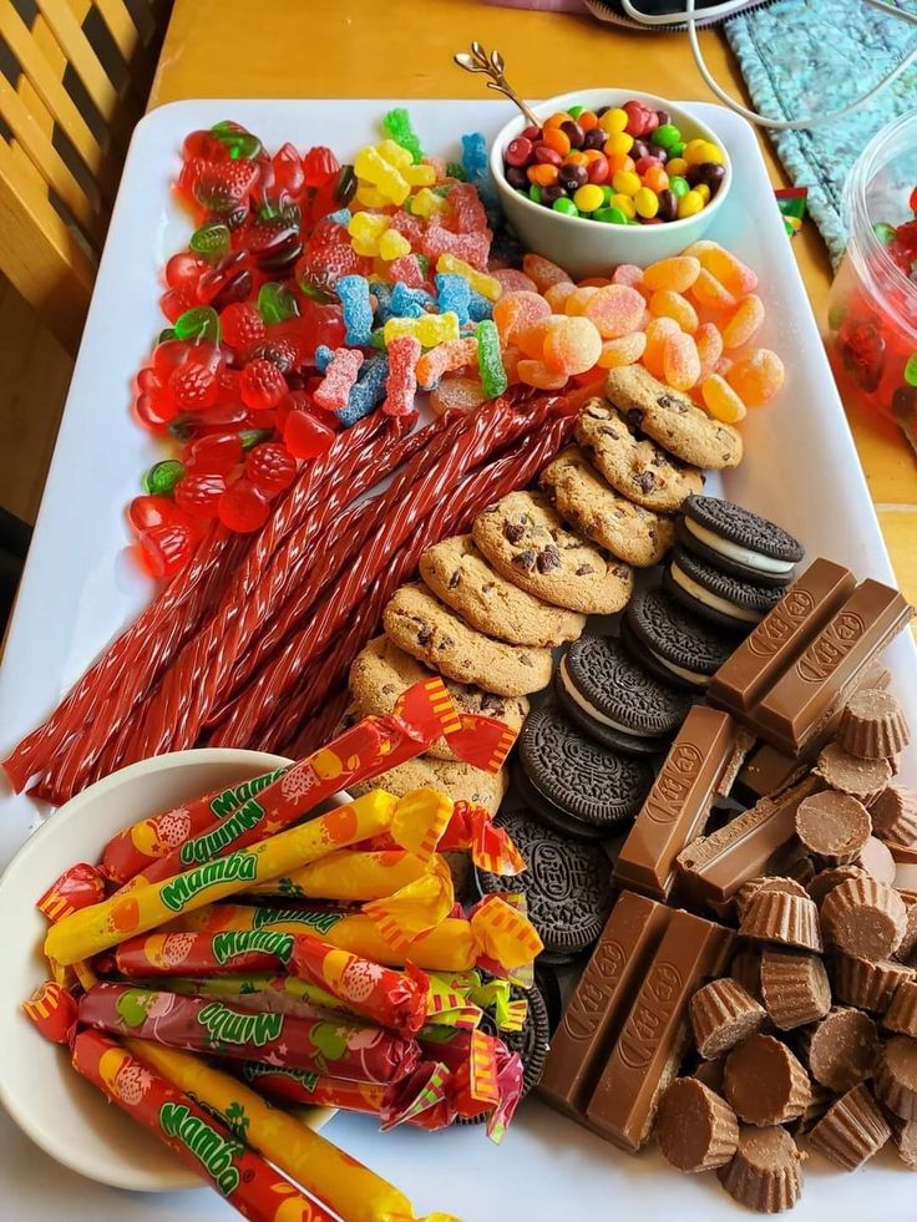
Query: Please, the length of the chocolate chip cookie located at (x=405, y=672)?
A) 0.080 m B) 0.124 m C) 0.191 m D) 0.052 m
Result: D
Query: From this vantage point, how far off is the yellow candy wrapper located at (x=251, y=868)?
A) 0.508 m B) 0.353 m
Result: B
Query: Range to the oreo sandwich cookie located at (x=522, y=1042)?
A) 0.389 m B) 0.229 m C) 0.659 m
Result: A
